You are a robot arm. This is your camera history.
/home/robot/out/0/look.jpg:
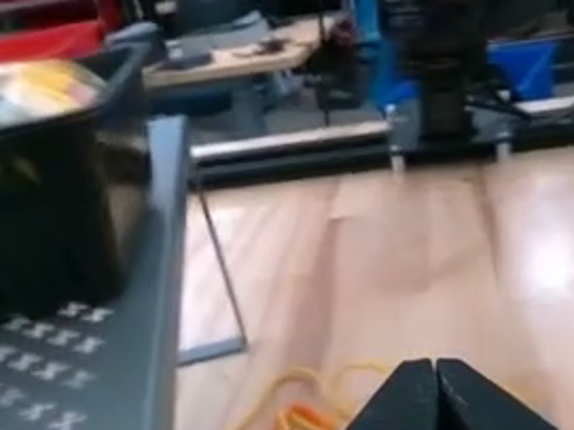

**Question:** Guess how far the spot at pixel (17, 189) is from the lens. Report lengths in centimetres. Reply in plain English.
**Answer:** By my estimate, the spot at pixel (17, 189) is 17.8 cm from the camera.

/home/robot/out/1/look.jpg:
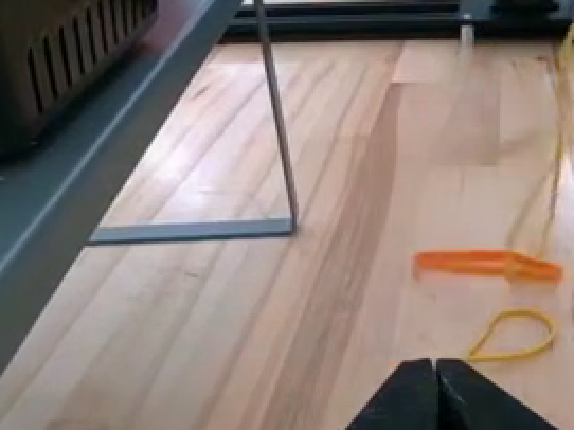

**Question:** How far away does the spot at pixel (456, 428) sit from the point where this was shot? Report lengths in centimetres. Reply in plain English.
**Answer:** Measured from the camera, the spot at pixel (456, 428) is 8.2 cm away.

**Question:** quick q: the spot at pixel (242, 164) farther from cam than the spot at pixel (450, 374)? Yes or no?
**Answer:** Yes

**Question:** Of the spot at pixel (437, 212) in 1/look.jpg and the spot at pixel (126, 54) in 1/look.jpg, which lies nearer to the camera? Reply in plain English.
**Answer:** Between the spot at pixel (437, 212) in 1/look.jpg and the spot at pixel (126, 54) in 1/look.jpg, the one that comes first in depth is the spot at pixel (126, 54) in 1/look.jpg.

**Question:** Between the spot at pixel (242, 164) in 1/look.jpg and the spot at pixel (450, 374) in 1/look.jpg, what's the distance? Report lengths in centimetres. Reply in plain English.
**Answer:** A string stretched from the spot at pixel (242, 164) in 1/look.jpg to the spot at pixel (450, 374) in 1/look.jpg would measure 40.9 cm.

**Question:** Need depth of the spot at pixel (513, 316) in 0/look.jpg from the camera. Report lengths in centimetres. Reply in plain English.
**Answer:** By my estimate, the spot at pixel (513, 316) in 0/look.jpg is 42.0 cm from the camera.

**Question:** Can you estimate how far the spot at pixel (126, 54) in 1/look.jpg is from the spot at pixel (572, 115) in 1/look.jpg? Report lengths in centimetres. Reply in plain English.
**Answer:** A string stretched from the spot at pixel (572, 115) in 1/look.jpg to the spot at pixel (126, 54) in 1/look.jpg would measure 37.5 cm.

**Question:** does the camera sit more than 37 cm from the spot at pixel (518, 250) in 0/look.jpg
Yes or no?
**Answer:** Yes

